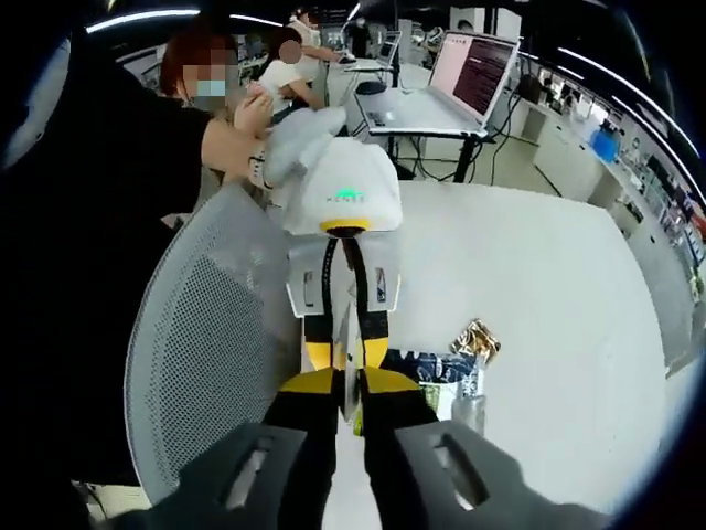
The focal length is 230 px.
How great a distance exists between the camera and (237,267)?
26.6 centimetres

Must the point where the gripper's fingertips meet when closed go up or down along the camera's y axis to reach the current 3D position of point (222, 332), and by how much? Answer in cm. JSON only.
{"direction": "down", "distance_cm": 2.1}

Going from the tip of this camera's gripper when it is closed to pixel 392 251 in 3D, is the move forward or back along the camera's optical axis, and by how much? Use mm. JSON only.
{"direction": "forward", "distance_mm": 46}

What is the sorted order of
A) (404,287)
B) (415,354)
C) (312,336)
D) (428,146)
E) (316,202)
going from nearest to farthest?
(316,202)
(312,336)
(415,354)
(404,287)
(428,146)

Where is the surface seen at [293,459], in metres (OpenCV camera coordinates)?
(-0.015, 0.051, 0.043)

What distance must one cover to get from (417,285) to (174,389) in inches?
12.96

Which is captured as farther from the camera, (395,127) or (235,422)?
(395,127)

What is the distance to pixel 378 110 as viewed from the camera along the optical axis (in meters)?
0.436

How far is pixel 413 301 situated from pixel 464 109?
456 millimetres

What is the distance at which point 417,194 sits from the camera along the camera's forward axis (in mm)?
448

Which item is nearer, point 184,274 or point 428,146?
point 184,274

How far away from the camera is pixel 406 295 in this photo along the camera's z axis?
1.048 ft

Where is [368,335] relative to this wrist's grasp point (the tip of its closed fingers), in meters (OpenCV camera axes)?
(0.002, -0.001, 0.043)

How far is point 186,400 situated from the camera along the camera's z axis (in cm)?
15.1

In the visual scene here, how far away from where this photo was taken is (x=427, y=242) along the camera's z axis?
0.375m

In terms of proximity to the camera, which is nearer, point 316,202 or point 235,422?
point 316,202

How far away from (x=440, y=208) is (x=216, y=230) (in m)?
0.390

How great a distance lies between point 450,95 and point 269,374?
0.709 metres

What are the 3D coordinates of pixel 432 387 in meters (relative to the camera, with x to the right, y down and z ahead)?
(0.100, 0.151, 0.243)

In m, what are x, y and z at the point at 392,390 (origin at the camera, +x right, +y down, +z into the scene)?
(0.016, 0.049, 0.079)

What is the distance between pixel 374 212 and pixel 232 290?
0.220 m

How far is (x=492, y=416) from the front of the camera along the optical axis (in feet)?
0.692

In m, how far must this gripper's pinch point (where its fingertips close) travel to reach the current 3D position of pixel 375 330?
0.044

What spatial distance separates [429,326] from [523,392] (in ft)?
0.599

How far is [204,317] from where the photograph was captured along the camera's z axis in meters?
0.203

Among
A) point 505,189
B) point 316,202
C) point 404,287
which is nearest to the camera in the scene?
point 316,202

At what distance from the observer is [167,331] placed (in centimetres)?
15.8
